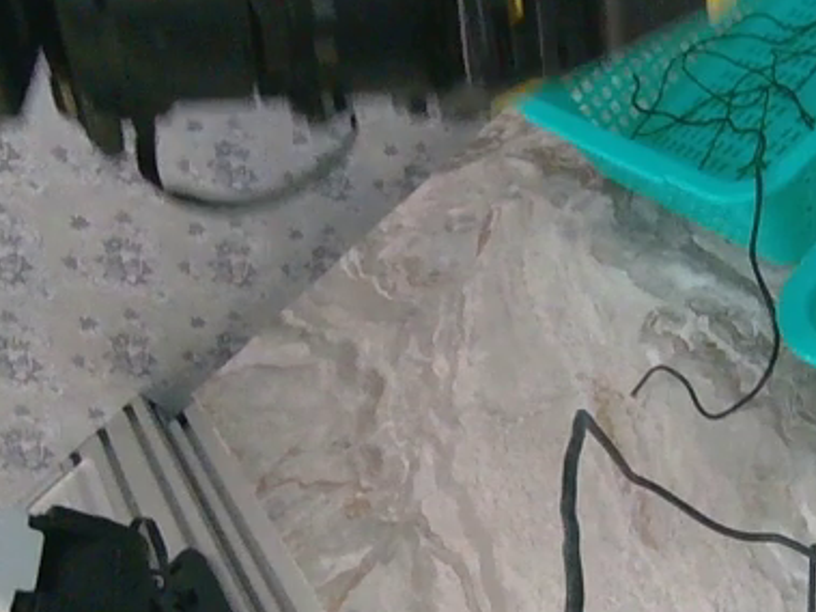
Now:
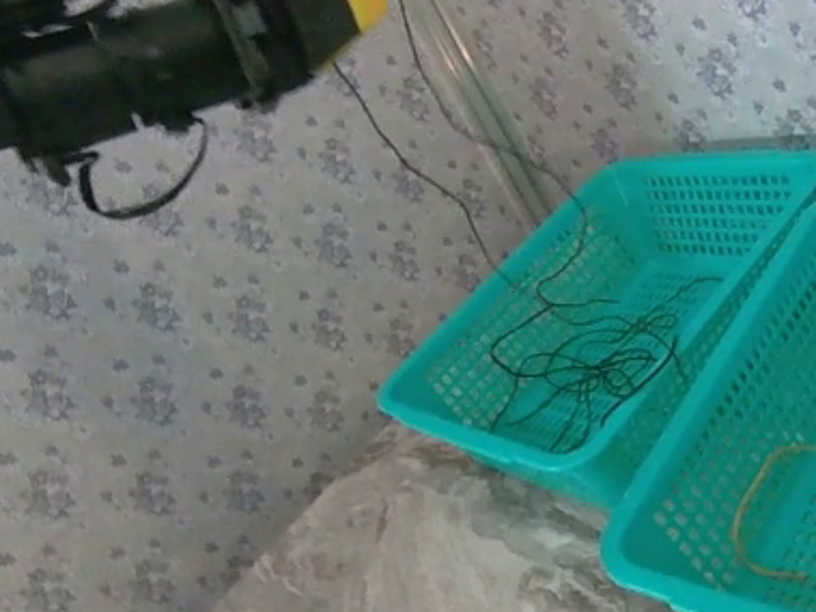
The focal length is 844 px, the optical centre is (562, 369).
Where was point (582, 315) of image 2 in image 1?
[746, 8]
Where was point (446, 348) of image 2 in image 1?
hidden
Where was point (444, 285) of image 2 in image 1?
out of view
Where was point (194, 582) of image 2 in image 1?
[277, 268]
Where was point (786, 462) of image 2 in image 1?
out of view
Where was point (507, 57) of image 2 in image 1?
out of view
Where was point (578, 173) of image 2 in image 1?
out of view
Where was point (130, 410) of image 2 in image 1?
hidden
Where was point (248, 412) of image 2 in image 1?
hidden
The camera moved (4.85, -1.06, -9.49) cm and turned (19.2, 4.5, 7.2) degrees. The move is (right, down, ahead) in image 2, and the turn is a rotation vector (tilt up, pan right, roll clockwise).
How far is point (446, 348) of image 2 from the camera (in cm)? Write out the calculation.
Same point in image 1: hidden, so can't triangulate
Depth ≈ 73.0 cm
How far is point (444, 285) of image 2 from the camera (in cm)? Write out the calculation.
Same point in image 1: out of view, so can't triangulate
Depth ≈ 96.8 cm
